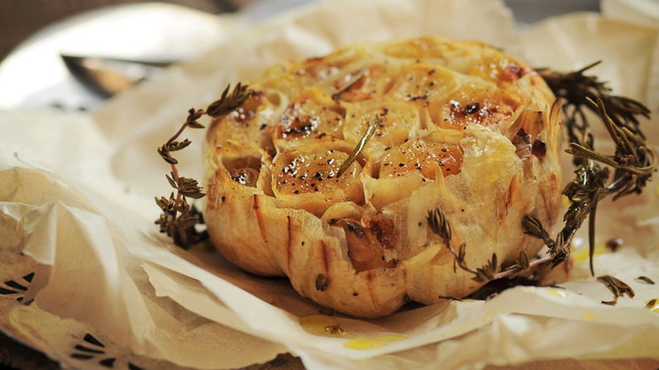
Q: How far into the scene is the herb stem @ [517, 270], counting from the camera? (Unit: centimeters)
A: 13.3 centimeters.
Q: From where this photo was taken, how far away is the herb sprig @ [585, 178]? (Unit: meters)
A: 0.143 meters.
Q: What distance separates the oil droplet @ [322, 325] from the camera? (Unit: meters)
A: Roughly 0.141 meters.
